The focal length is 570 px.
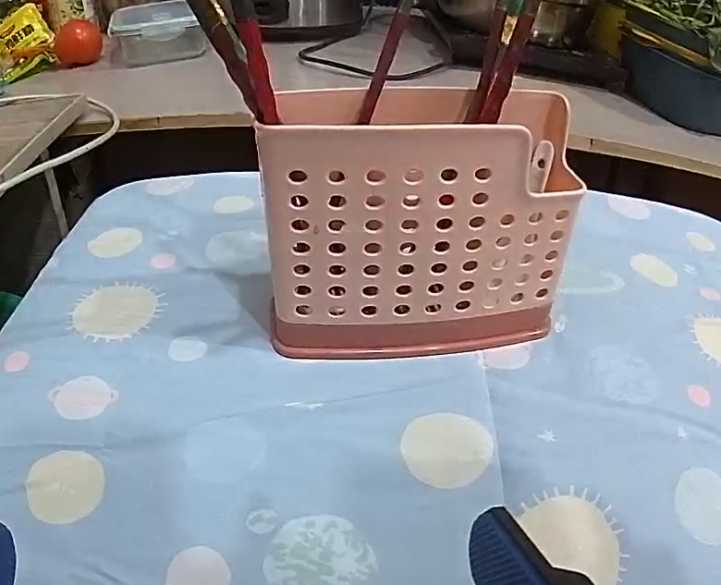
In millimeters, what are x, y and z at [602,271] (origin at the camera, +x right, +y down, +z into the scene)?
(198, -21, 434)

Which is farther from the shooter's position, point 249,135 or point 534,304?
point 249,135

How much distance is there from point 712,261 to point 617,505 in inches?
12.67

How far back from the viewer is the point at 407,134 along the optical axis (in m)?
0.26

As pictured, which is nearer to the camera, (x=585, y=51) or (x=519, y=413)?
(x=519, y=413)

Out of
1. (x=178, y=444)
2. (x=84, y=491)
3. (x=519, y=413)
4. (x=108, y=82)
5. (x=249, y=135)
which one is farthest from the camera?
(x=108, y=82)

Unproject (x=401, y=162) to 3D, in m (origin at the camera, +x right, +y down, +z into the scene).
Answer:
(0.021, -0.063, 0.272)

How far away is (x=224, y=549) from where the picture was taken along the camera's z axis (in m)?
0.24

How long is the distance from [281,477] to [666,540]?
0.21 m

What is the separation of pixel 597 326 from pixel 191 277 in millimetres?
295

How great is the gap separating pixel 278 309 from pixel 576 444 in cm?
19.0

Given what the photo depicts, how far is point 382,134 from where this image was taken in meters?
0.26

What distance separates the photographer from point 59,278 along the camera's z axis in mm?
396

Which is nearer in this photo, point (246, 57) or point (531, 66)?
point (246, 57)

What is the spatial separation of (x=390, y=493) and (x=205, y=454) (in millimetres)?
99

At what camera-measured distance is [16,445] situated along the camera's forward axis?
10.61 inches

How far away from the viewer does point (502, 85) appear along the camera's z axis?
29.7cm

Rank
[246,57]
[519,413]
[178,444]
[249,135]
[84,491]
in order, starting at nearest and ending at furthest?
[246,57], [84,491], [178,444], [519,413], [249,135]

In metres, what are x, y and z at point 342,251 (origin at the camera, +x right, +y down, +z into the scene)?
(-0.009, -0.022, 0.304)

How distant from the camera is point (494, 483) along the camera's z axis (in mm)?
277

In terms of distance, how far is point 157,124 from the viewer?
56.6cm

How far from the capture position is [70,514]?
0.24 m

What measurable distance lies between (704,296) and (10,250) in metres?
0.75
